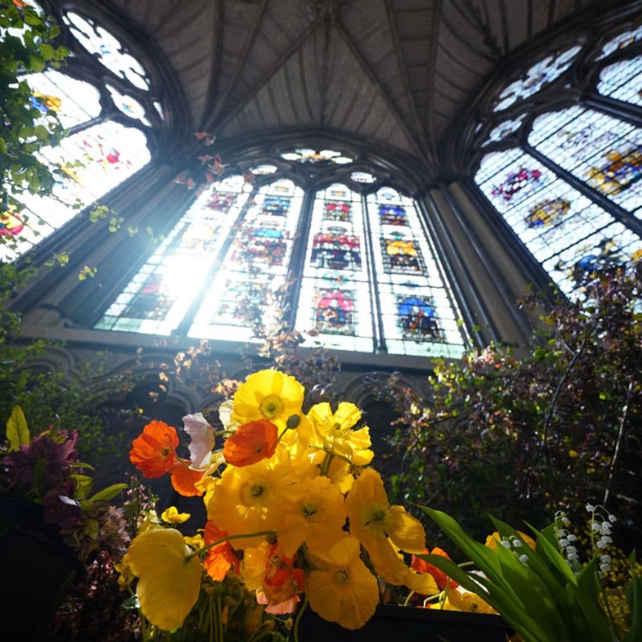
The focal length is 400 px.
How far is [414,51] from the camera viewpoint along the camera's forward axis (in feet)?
32.3

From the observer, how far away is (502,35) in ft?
31.4

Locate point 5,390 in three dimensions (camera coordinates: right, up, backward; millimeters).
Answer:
(-1651, -365, -2084)

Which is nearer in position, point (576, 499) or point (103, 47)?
point (576, 499)

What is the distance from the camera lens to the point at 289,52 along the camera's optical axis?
1019 cm

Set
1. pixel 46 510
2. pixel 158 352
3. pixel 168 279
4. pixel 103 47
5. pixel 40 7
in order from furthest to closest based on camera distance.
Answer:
pixel 103 47, pixel 40 7, pixel 168 279, pixel 158 352, pixel 46 510

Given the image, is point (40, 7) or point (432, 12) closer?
point (40, 7)

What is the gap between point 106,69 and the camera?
27.7 ft

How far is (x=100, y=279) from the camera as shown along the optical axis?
550 centimetres

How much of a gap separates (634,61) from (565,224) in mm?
4649

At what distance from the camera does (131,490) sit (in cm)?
175

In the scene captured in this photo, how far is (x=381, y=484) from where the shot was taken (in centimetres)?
58

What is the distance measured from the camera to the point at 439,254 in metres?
6.67

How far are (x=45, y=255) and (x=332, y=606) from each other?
576 cm

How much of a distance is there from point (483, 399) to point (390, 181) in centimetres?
840

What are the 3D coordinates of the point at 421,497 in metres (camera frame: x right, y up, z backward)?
(0.56, -0.99, -2.24)

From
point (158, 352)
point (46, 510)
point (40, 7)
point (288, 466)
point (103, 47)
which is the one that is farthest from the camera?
point (103, 47)

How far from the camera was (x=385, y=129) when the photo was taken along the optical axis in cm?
1064

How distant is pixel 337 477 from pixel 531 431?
193cm

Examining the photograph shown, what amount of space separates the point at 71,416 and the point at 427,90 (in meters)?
10.8

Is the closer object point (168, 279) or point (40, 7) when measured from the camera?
point (168, 279)

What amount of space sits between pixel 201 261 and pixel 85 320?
1.90 meters

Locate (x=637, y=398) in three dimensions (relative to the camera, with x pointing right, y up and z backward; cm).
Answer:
(147, -36, -186)
